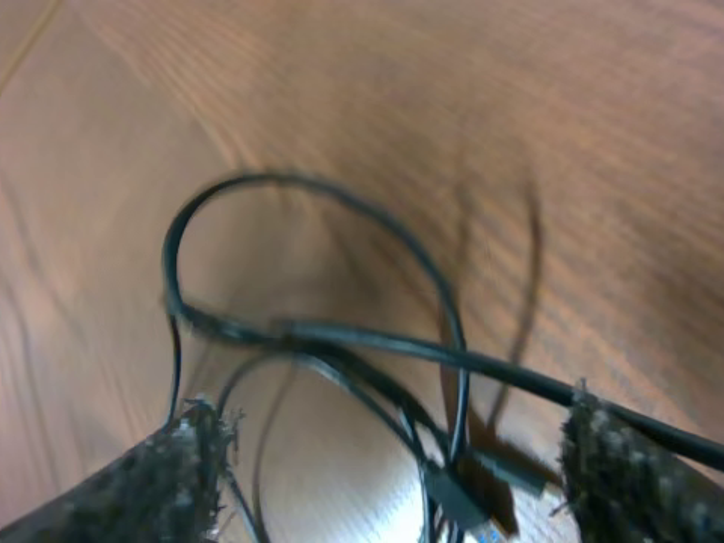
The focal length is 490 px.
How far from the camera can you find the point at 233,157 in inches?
13.89

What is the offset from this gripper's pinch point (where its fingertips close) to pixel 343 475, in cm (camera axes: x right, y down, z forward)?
(-1.3, 6.7, 14.8)

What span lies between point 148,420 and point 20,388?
16.9 centimetres

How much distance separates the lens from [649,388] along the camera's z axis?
0.608ft

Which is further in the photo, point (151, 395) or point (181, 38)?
point (181, 38)

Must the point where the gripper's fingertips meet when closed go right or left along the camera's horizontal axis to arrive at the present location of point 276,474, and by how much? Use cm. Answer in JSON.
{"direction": "left", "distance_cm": 4.9}

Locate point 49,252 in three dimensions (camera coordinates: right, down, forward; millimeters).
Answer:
(-282, -17, 451)

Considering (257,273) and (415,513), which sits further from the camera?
(257,273)

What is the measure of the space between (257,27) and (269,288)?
21.7 cm

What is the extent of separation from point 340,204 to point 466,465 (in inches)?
6.23

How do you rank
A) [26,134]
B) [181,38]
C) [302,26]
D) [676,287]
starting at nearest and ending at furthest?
1. [676,287]
2. [302,26]
3. [181,38]
4. [26,134]

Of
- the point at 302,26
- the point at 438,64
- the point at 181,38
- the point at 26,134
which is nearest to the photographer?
the point at 438,64

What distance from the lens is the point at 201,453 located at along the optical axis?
0.281 ft

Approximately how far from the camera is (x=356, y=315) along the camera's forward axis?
0.264 metres

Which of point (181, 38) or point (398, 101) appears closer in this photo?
point (398, 101)

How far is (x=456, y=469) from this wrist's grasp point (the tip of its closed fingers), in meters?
0.131

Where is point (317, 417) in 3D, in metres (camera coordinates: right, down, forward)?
(-0.023, 0.077, 0.260)

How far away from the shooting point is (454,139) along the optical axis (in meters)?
0.262

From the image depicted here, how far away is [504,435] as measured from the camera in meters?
0.209

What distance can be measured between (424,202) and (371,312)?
6.5 centimetres

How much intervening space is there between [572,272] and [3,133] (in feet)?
2.121

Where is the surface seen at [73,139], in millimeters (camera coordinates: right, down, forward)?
(-282, -129, 487)

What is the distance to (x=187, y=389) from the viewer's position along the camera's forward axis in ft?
1.030

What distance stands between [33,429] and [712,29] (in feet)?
1.654

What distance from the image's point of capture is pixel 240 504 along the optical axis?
10.63 inches

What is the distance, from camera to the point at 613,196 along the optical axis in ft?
0.694

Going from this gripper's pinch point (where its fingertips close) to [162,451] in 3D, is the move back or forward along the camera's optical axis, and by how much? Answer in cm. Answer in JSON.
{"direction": "back", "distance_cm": 2.1}
